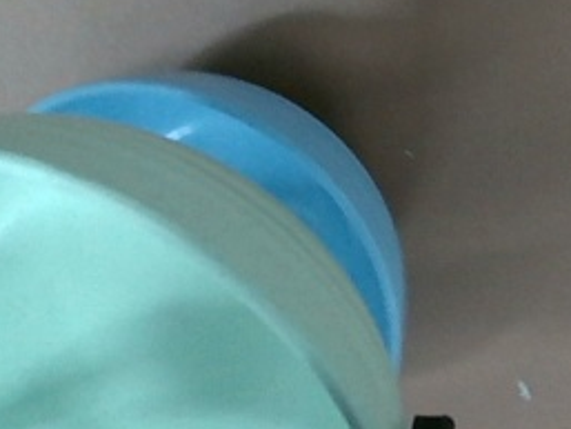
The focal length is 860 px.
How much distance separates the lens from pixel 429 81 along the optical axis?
0.26m

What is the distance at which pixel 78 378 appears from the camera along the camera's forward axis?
0.691 feet

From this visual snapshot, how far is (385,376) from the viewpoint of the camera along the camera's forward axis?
0.15m

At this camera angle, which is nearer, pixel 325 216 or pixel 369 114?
pixel 325 216

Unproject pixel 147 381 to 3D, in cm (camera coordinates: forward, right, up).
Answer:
(21.1, -3.0, -3.8)

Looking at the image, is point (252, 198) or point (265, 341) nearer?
point (252, 198)

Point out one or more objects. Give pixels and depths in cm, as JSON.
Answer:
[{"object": "blue bowl", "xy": [312, 192], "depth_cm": 23.4}, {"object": "green bowl", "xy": [9, 370], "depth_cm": 20.6}]

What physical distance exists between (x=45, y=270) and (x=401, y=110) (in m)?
0.12

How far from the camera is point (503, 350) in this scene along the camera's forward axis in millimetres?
291

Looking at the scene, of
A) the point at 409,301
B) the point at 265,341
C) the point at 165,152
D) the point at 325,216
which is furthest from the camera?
the point at 409,301

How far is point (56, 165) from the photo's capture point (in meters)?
0.13

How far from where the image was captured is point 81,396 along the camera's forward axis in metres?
0.21

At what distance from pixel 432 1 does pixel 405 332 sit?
11.9 centimetres

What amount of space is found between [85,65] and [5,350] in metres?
0.13

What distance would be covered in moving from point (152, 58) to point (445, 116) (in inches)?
3.91

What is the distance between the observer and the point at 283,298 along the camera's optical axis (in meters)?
0.13

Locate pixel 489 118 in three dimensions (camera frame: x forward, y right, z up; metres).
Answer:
(0.253, 0.062, 0.029)

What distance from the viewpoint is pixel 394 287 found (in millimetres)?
234
